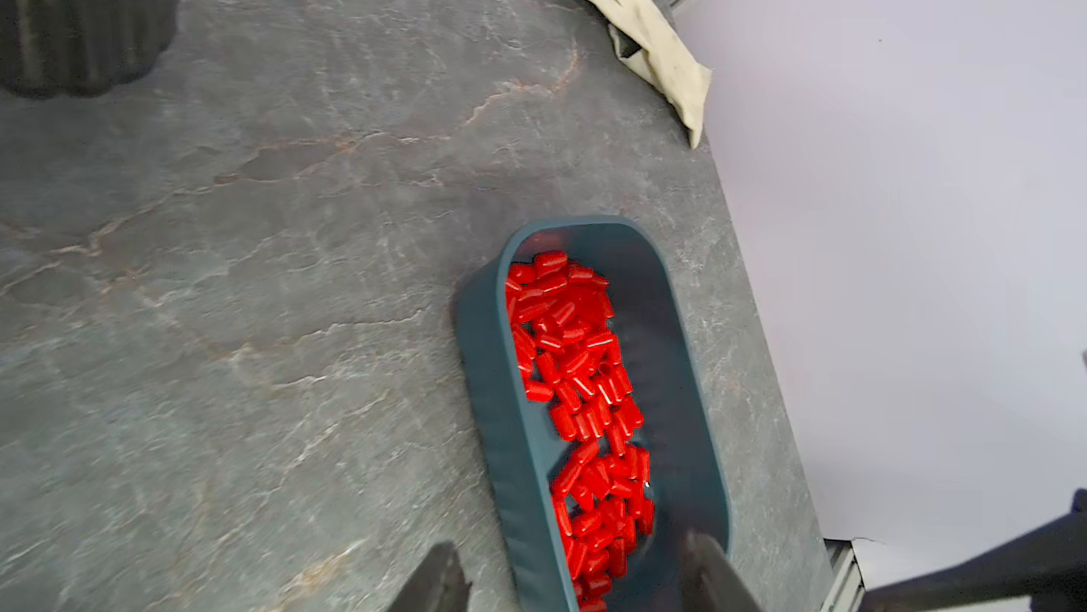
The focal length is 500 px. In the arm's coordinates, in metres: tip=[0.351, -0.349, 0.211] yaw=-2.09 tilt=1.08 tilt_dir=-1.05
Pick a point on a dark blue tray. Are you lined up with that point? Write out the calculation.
Dark blue tray: at (619, 252)
Where the gripper would land if lowered straight down: (270, 536)
Gap right in the picture ≈ 0.184 m
Gap up in the picture ≈ 0.174 m
Picture right, in the arm's axes = (cos(yaw), sin(yaw)) = (cos(-2.09), sin(-2.09)) = (-0.496, -0.868)
Picture up, in the arm's axes = (-sin(yaw), cos(yaw)) = (0.868, -0.496)
Move = gap right × picture right + gap up × picture up = 0.184 × (-0.496, -0.868) + 0.174 × (0.868, -0.496) = (0.060, -0.246) m
Goal = tip + move = (0.351, -0.349) + (0.060, -0.246) = (0.411, -0.595) m
Length of the move = √(0.060² + (-0.246)²) = 0.253 m
Lined up (within 0.02 m)? 0.253 ≥ 0.02, so no
